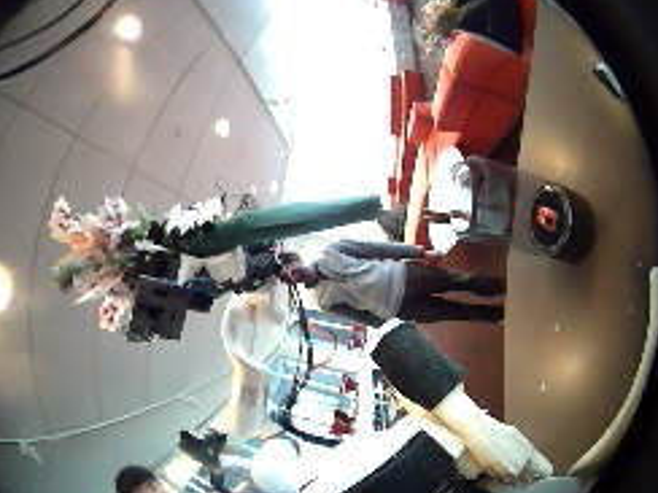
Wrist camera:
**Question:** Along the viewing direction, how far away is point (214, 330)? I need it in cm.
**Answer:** 231.0

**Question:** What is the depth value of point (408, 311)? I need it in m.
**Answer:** 1.105

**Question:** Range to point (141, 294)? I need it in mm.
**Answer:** 151

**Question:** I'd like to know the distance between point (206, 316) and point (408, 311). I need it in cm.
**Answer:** 232.9

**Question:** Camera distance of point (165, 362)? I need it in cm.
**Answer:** 146.7

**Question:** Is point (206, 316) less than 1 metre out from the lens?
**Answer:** No

